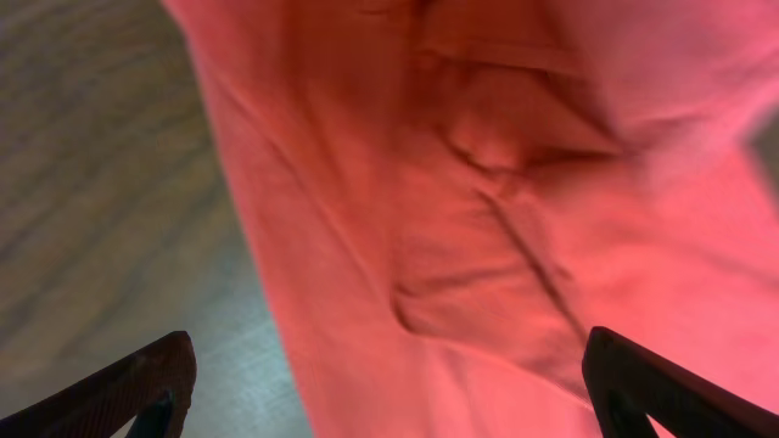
**Question:** To get the tool pointing straight at the red cloth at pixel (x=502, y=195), which way do I go and by how much? Tell me briefly.
**Answer:** Shift 0.045 m right and 0.015 m up.

**Question:** How far ahead of the fingertips is the red cloth, measured along the gripper's pointing direction? Tell me briefly.
**Answer:** 0.071 m or so.

